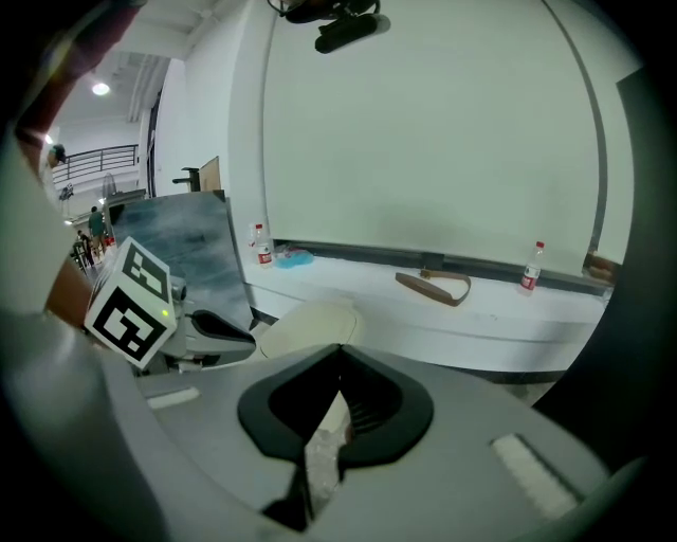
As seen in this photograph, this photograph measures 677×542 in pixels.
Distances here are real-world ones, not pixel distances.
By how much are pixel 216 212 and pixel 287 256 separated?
42.3 cm

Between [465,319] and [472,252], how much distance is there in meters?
0.28

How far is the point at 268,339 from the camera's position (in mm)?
341

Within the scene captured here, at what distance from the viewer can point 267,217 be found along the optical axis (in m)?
0.88

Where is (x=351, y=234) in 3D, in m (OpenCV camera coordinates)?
(0.046, -0.148, 0.712)

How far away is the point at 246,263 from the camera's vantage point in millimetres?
807

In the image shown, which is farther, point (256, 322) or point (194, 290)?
point (256, 322)

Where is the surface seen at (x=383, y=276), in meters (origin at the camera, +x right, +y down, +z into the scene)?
(0.180, 0.041, 0.676)

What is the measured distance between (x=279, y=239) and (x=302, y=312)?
1.990ft

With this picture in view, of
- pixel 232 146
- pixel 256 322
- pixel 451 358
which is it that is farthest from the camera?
pixel 256 322

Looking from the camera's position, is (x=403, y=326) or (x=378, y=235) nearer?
(x=403, y=326)

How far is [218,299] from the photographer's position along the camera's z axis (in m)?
0.67

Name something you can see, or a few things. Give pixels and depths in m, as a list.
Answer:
- bin [307, 323]: 0.390 m

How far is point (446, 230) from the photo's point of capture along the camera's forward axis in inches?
21.84

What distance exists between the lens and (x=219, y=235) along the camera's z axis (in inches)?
25.35

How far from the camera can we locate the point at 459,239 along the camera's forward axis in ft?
1.79

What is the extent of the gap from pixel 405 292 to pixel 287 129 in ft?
3.06

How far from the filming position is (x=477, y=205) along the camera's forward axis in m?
0.47
